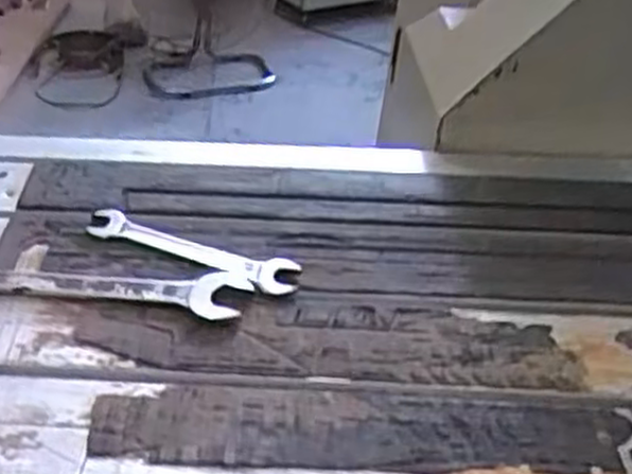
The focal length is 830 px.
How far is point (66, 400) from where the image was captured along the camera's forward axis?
0.55 m

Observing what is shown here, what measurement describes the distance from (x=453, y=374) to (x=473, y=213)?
22.0cm

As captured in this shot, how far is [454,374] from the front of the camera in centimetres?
61.1

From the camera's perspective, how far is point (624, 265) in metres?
0.75

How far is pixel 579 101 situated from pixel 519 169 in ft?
0.33

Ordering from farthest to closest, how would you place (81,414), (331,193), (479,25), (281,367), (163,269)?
(479,25)
(331,193)
(163,269)
(281,367)
(81,414)

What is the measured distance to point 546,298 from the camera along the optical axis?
699mm

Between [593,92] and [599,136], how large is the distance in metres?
0.05

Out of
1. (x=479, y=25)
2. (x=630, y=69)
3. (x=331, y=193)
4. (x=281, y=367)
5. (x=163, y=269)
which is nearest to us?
(x=281, y=367)

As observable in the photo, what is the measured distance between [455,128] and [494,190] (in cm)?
11.2

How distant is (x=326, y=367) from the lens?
601 mm

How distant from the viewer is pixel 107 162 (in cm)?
82.6

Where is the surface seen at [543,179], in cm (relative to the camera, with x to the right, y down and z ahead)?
(22.3, -5.6, 86.7)

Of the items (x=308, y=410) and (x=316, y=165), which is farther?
(x=316, y=165)

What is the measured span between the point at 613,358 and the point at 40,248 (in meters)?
0.46

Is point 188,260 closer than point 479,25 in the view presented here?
Yes

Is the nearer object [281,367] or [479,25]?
[281,367]

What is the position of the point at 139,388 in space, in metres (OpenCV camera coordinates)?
(-0.123, 0.106, 0.566)

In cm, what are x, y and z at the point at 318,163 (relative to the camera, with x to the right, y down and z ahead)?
(0.1, -7.5, 86.2)

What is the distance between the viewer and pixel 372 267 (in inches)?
28.11

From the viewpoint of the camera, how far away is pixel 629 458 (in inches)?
22.26

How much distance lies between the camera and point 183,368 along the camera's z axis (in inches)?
23.03

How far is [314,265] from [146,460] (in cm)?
24.9
